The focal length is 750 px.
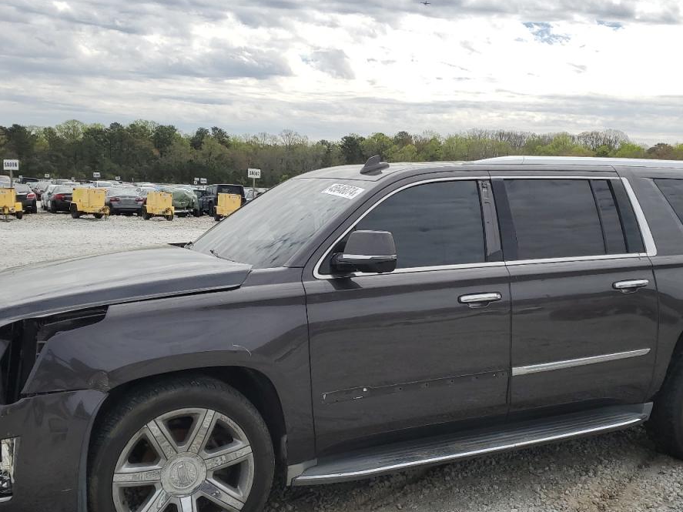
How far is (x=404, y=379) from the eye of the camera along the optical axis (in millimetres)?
3764

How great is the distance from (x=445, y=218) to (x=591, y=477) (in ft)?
6.19

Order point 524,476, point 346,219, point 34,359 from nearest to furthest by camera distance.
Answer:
point 34,359 < point 346,219 < point 524,476

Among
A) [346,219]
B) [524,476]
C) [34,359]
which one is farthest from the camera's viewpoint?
[524,476]

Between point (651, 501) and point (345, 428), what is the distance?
1880 mm

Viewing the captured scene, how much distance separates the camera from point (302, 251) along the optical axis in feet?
12.2

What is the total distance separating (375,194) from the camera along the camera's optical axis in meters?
3.95

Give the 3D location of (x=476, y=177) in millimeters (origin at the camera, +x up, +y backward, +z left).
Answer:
(440, -4194, -757)

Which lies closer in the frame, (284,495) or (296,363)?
(296,363)

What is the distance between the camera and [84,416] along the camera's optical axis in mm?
3170

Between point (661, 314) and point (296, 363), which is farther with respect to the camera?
point (661, 314)

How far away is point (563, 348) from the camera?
13.7 ft

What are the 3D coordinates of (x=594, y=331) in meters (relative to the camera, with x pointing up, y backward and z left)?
(-0.43, -4.26, -1.45)

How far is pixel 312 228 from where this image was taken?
12.8 ft

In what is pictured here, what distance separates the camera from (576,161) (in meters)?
4.67

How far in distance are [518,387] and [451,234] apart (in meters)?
0.92

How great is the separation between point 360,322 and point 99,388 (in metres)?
1.23

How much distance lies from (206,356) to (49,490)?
0.84m

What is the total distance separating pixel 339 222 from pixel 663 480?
2562mm

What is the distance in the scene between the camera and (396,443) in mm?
3868

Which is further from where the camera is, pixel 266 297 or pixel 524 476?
pixel 524 476

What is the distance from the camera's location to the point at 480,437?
4.00 m

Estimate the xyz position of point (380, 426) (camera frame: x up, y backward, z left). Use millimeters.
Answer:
(-861, -3761, -195)
